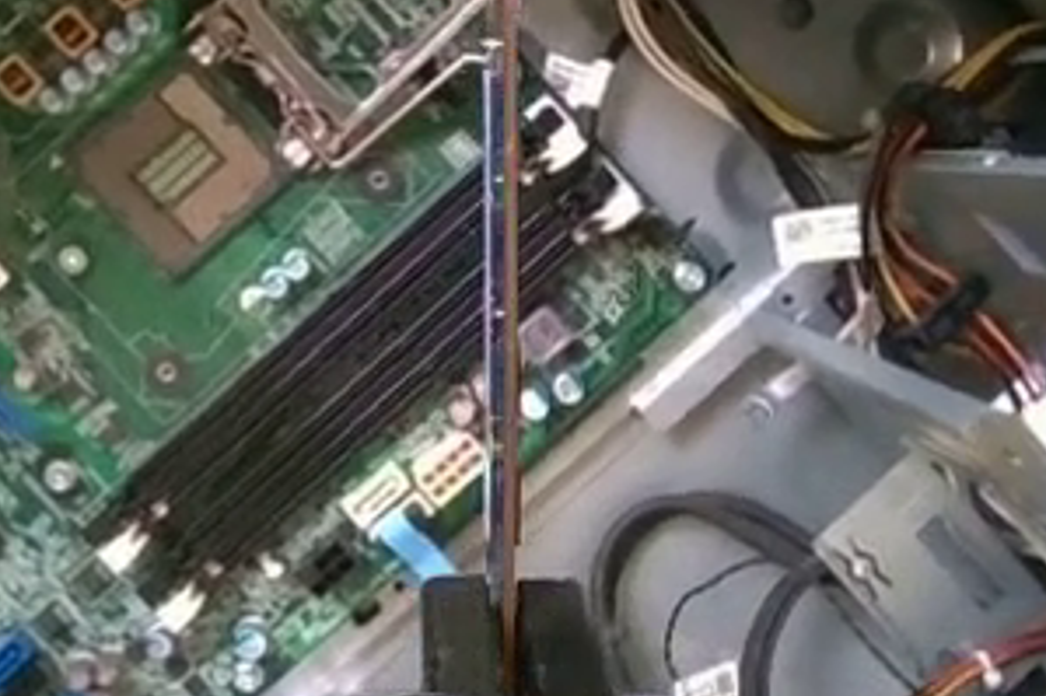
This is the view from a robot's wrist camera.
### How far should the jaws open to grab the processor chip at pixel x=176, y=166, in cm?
approximately 3.9 centimeters

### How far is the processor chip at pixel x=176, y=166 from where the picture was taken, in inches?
approximately 14.1 inches

